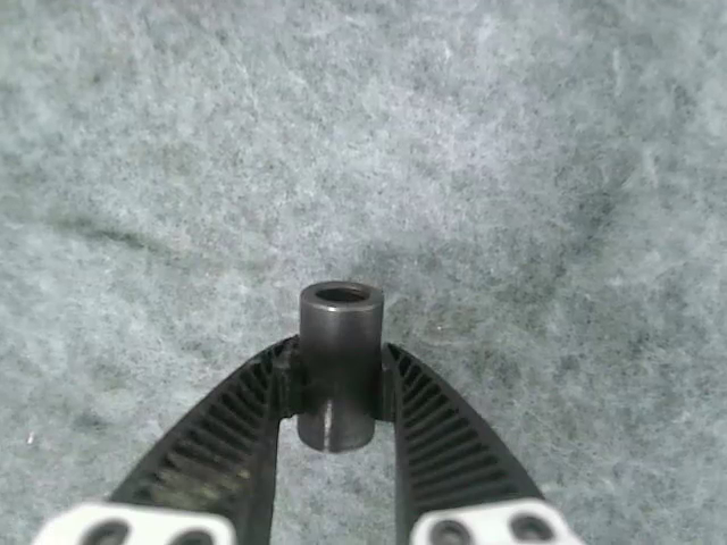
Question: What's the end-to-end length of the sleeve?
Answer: 4.0 centimetres

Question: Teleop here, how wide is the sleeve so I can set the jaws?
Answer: 1.8 centimetres

